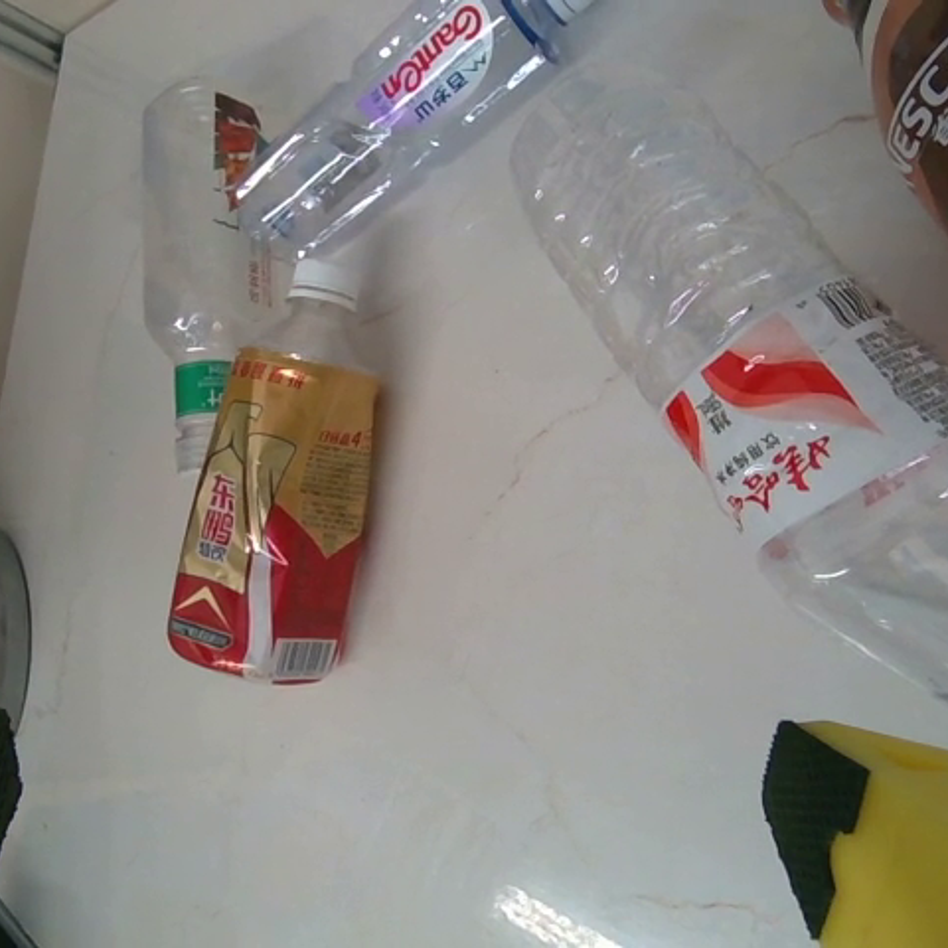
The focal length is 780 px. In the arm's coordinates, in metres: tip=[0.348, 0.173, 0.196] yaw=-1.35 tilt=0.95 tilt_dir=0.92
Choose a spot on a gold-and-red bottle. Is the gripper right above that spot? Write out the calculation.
Gold-and-red bottle: pixel (271, 524)
Going straight down, the gripper lands at: (806, 683)
Offset right in the picture ≈ -0.182 m
Offset up in the picture ≈ 0.059 m
Picture right, in the arm's axes = (cos(yaw), sin(yaw)) = (cos(-1.35), sin(-1.35)) = (0.219, -0.976)
Picture up, in the arm's axes = (-sin(yaw), cos(yaw)) = (0.976, 0.219)
Move = offset right · picture right + offset up · picture up = -0.182 · (0.219, -0.976) + 0.059 · (0.976, 0.219) = (0.018, 0.191) m
Target = tip + move = (0.348, 0.173) + (0.018, 0.191) = (0.366, 0.364) m
Length of the move = √(0.018² + 0.191²) = 0.192 m
Lined up (within 0.02 m)? 0.192 ≥ 0.02, so no
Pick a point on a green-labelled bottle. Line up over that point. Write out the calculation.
Green-labelled bottle: pixel (192, 257)
Going straight down, the gripper lands at: (806, 683)
Offset right in the picture ≈ -0.248 m
Offset up in the picture ≈ 0.200 m
Picture right, in the arm's axes = (cos(yaw), sin(yaw)) = (cos(-1.35), sin(-1.35)) = (0.219, -0.976)
Picture up, in the arm's axes = (-sin(yaw), cos(yaw)) = (0.976, 0.219)
Move = offset right · picture right + offset up · picture up = -0.248 · (0.219, -0.976) + 0.200 · (0.976, 0.219) = (0.141, 0.286) m
Target = tip + move = (0.348, 0.173) + (0.141, 0.286) = (0.489, 0.459) m
Length of the move = √(0.141² + 0.286²) = 0.319 m
Lined up already (within 0.02 m)? 0.319 ≥ 0.02, so no
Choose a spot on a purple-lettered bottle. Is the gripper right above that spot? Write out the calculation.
Purple-lettered bottle: pixel (394, 109)
Going straight down, the gripper lands at: (806, 683)
Offset right in the picture ≈ -0.116 m
Offset up in the picture ≈ 0.222 m
Picture right, in the arm's axes = (cos(yaw), sin(yaw)) = (cos(-1.35), sin(-1.35)) = (0.219, -0.976)
Picture up, in the arm's axes = (-sin(yaw), cos(yaw)) = (0.976, 0.219)
Move = offset right · picture right + offset up · picture up = -0.116 · (0.219, -0.976) + 0.222 · (0.976, 0.219) = (0.191, 0.162) m
Target = tip + move = (0.348, 0.173) + (0.191, 0.162) = (0.539, 0.335) m
Length of the move = √(0.191² + 0.162²) = 0.250 m
Lined up (within 0.02 m)? 0.250 ≥ 0.02, so no
